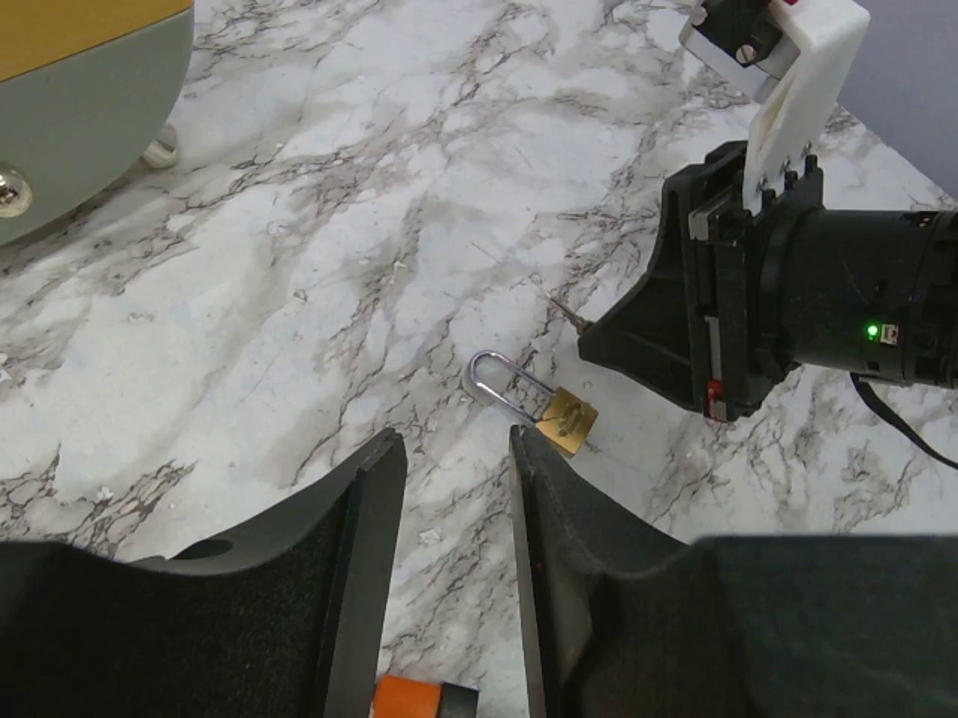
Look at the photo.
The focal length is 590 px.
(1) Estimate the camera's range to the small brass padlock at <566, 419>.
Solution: 31.0 cm
